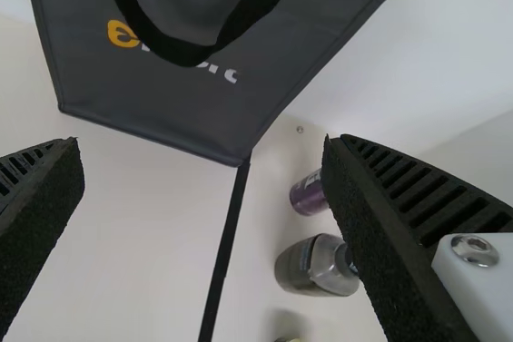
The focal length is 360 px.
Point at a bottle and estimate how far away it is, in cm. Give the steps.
Pixel: (316, 267)
Edge pixels: (316, 295), (318, 235)
Size in the image = √((318 − 316)² + (295 − 235)²) = 60 px
Real size ≈ 7.5 cm
Depth = focal length × real size ÷ size in the image = 360 × 7.5 ÷ 60 = 45.0 cm
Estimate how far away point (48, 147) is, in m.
0.106
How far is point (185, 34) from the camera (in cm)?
31.4
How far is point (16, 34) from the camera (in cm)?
56.6
